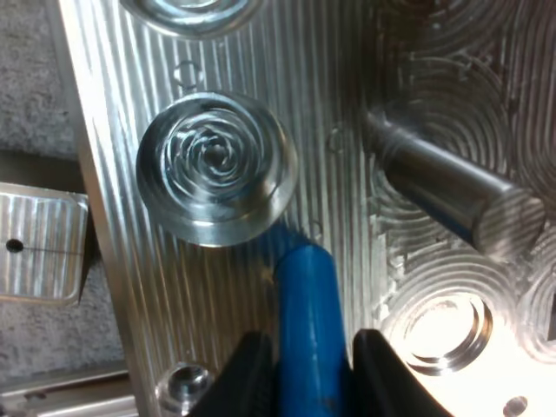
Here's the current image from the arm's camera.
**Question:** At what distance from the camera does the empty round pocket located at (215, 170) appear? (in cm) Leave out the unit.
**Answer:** 14.1

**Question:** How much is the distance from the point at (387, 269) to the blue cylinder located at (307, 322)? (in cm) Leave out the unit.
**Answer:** 5.2

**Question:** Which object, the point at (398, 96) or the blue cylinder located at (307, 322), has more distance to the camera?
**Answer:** point at (398, 96)

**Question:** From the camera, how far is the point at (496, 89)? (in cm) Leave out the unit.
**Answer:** 14.4

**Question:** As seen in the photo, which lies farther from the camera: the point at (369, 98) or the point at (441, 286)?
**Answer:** point at (441, 286)

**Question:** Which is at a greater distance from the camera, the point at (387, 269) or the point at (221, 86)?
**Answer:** point at (387, 269)

